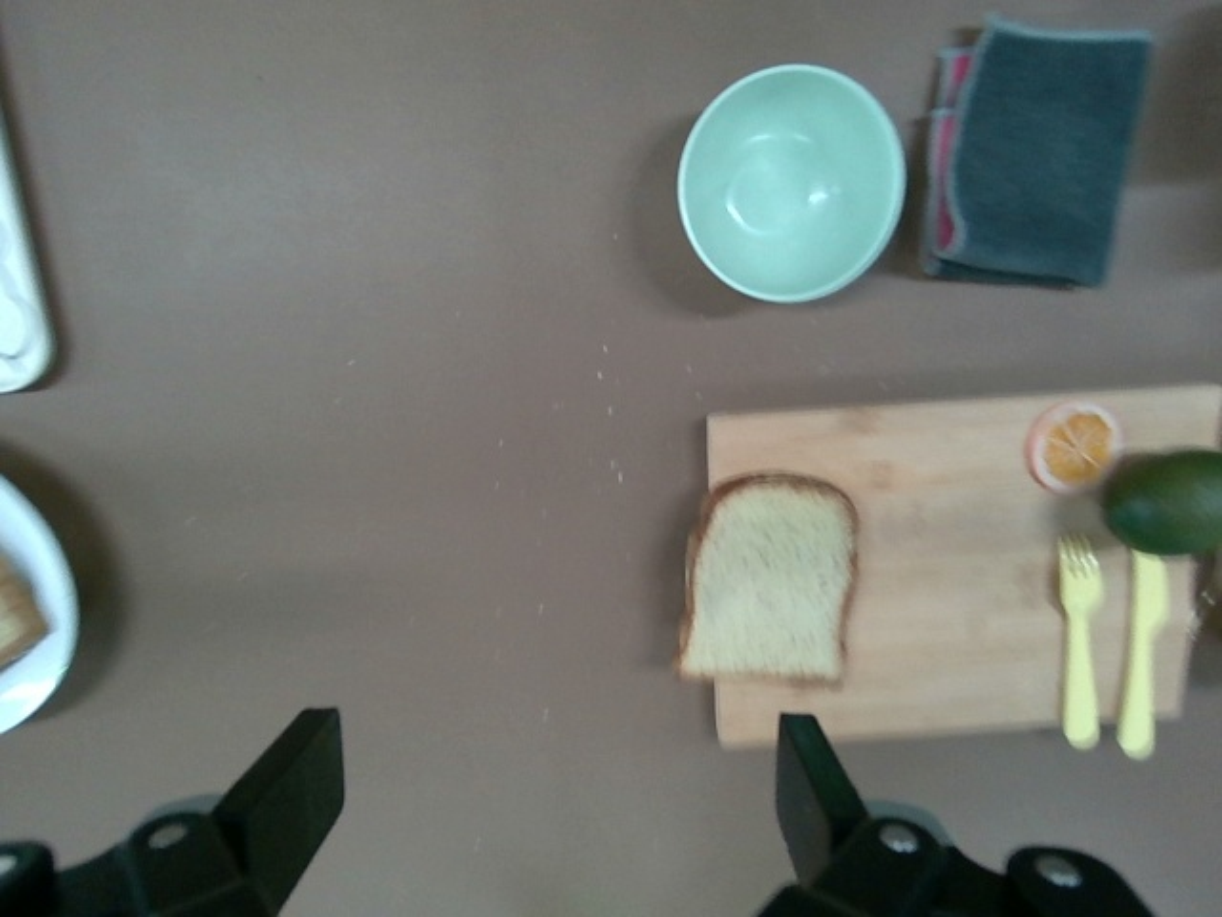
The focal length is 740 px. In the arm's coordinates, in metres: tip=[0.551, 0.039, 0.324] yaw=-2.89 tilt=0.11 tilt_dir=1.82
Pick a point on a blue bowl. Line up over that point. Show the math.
Blue bowl: pixel (791, 167)
Going straight down, the gripper lands at: (594, 441)
Offset right in the image ≈ 0.117 m
Offset up in the image ≈ 0.164 m
Image right, in the arm's axes = (cos(yaw), sin(yaw)) = (cos(-2.89), sin(-2.89)) = (-0.969, -0.249)
Image up, in the arm's axes = (-sin(yaw), cos(yaw)) = (0.249, -0.969)
Move = offset right * image right + offset up * image up = 0.117 * (-0.969, -0.249) + 0.164 * (0.249, -0.969) = (-0.073, -0.188) m
Target = tip + move = (0.551, 0.039) + (-0.073, -0.188) = (0.478, -0.149) m
Distance to move = sqrt((-0.073)^2 + (-0.188)^2) = 0.202 m
Lined up before moving (within 0.02 m)? 0.202 >= 0.02, so no
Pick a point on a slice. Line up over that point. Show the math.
Slice: pixel (774, 539)
Going straight down, the gripper lands at: (594, 441)
Offset right in the image ≈ 0.113 m
Offset up in the image ≈ -0.058 m
Image right, in the arm's axes = (cos(yaw), sin(yaw)) = (cos(-2.89), sin(-2.89)) = (-0.969, -0.249)
Image up, in the arm's axes = (-sin(yaw), cos(yaw)) = (0.249, -0.969)
Move = offset right * image right + offset up * image up = 0.113 * (-0.969, -0.249) + (-0.058) * (0.249, -0.969) = (-0.124, 0.028) m
Target = tip + move = (0.551, 0.039) + (-0.124, 0.028) = (0.427, 0.067) m
Distance to move = sqrt((-0.124)^2 + 0.028^2) = 0.127 m
Lined up before moving (within 0.02 m)? 0.127 >= 0.02, so no
